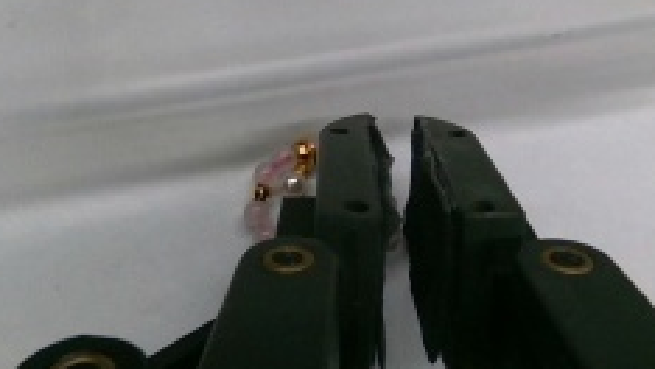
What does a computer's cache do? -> It keeps frequently used data close at hand so it can be fetched faster.
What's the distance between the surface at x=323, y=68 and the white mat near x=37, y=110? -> Roughly 5.3 centimetres
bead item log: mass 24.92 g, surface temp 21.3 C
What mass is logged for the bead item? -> 24.92 g
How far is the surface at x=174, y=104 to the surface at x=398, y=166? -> Roughly 4.3 centimetres
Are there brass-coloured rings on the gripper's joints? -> Yes, there are.
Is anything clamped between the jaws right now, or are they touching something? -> Nothing looks clamped in the gap between the jaws, though the beaded item is right by the left jaw and I can't tell if they touch.
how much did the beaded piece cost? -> Can't tell from a photo.
